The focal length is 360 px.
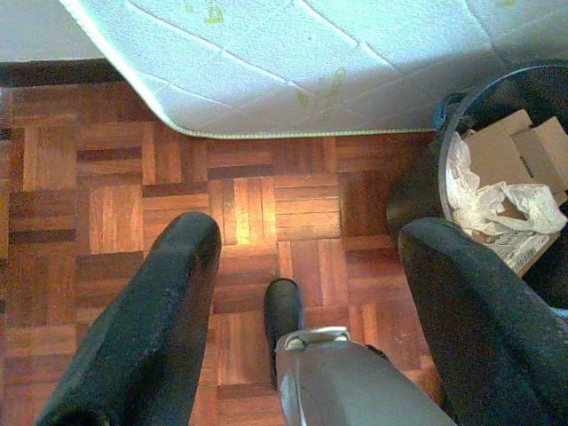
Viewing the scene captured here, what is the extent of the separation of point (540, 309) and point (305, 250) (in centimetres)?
61.2

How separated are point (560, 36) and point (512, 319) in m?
0.53

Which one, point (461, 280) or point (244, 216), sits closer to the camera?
point (461, 280)

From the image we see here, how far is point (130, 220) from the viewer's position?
676 millimetres

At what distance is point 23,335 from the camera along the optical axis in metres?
0.65

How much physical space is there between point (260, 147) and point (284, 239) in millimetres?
181

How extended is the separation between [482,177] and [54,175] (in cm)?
76.2

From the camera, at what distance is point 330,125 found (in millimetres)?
683

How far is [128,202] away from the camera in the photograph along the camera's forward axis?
0.68m

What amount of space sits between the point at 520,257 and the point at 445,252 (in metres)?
0.54

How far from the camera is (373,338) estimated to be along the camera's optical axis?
0.66 m

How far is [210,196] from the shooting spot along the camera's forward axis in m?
0.68

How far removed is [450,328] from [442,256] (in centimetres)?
1.6

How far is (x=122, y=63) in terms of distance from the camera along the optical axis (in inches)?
16.96

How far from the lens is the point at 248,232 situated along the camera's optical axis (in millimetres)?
675

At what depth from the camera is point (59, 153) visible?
69.9 cm

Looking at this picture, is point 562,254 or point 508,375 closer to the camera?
point 508,375

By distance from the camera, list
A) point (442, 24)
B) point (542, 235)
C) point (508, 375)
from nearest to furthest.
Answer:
point (508, 375)
point (442, 24)
point (542, 235)

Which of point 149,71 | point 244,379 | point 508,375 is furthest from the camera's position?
point 244,379

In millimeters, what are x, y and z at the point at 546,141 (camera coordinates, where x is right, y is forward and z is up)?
(375, 505, 109)

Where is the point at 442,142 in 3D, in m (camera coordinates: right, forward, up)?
(0.183, 0.411, 0.087)

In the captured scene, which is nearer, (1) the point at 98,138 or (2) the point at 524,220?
(2) the point at 524,220

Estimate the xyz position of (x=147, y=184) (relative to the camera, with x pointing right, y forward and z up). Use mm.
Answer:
(-257, 685, 64)
